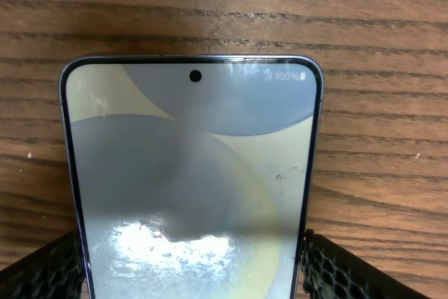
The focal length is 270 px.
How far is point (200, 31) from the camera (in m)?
0.080
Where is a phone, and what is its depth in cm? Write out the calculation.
Position in the image: (191, 127)
Endpoints: (71, 177), (310, 177)
Size in the image = 310 - 71 = 239 px
Real size ~ 8.1 cm
Distance = focal length * real size / size in the image = 270 * 8.1 / 239 = 9.2 cm
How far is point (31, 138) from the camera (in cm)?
8.4
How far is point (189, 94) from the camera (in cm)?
8.2
